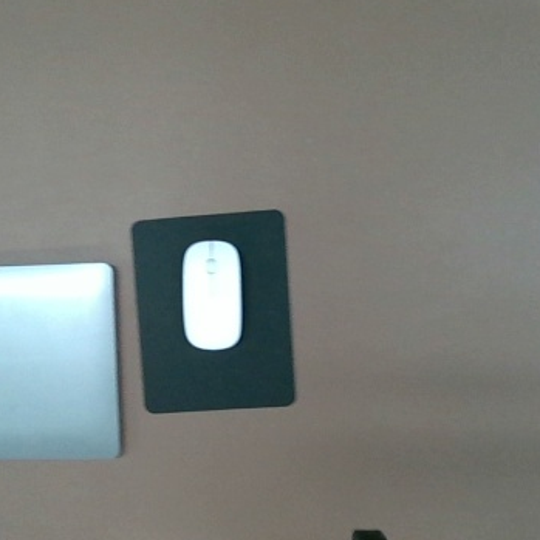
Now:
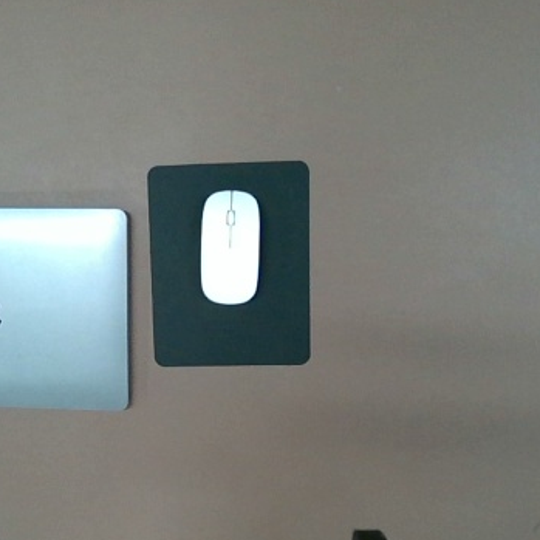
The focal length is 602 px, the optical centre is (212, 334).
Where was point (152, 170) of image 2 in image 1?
[135, 225]
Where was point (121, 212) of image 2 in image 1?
[107, 266]
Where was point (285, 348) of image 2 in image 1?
[271, 390]
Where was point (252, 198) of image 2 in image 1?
[232, 247]
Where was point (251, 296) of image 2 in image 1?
[235, 341]
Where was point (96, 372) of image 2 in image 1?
[88, 421]
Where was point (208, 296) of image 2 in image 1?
[193, 343]
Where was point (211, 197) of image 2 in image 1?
[191, 248]
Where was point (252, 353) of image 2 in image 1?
[240, 396]
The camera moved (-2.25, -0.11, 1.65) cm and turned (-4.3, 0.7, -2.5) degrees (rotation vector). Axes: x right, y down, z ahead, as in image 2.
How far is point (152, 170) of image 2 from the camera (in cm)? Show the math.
Match in image 1: (135, 225)
Lens distortion: small
Corrected for the turn = (135, 225) rotated by (4.3, -0.7, 2.5) degrees = (132, 174)
Disparity in x = 132 - 152 = -20 px
Pixels from centre = 132 - 212 = -80 px
Depth = (focal length × move right - pixels from centre × move ahead) / disparity = (602 × (-2.25) - (-80) × 1.65) / (-20) = (-1354.5 - (-132)) / (-20) = -1222.5 / (-20) = 61.1 cm
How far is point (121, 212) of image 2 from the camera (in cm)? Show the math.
Match in image 1: (107, 266)
Lens distortion: small
Corrected for the turn = (107, 266) rotated by (4.3, -0.7, 2.5) degrees = (102, 215)
Disparity in x = 102 - 121 = -19 px
Pixels from centre = 102 - 212 = -110 px
Depth = (focal length × move right - pixels from centre × move ahead) / disparity = (602 × (-2.25) - (-110) × 1.65) / (-19) = (-1354.5 - (-181.5)) / (-19) = -1173 / (-19) = 61.7 cm
